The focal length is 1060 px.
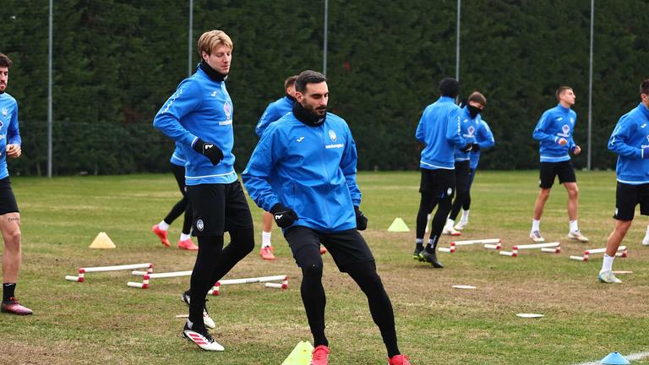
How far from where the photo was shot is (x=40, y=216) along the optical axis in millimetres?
17609

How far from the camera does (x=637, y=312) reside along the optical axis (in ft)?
29.1

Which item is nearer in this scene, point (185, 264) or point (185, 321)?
point (185, 321)

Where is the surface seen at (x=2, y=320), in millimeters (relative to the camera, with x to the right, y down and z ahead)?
(-2471, 1059, 8156)

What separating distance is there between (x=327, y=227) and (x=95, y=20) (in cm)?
2706

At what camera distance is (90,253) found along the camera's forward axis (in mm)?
12711

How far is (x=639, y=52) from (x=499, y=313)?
37203 millimetres

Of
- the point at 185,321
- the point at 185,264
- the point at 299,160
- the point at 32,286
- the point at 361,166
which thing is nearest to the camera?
the point at 299,160

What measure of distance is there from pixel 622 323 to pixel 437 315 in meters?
1.45

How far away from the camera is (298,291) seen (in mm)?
9898

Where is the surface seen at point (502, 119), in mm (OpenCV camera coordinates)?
(6849, -2424, 40969)

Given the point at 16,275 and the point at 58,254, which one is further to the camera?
the point at 58,254

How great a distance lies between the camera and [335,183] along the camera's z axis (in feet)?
22.4

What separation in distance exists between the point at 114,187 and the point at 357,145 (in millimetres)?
12705

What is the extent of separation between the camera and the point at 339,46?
38.4m

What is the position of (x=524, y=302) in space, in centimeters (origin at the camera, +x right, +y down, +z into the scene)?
(177, 106, 940)

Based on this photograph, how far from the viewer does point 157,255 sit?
12.7 metres

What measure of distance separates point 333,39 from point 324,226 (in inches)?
1260

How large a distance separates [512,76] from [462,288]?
1277 inches

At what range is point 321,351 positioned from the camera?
258 inches

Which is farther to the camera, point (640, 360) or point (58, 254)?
point (58, 254)

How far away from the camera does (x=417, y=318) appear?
8.43 m

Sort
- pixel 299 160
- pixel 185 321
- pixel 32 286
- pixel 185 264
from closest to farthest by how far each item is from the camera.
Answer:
1. pixel 299 160
2. pixel 185 321
3. pixel 32 286
4. pixel 185 264
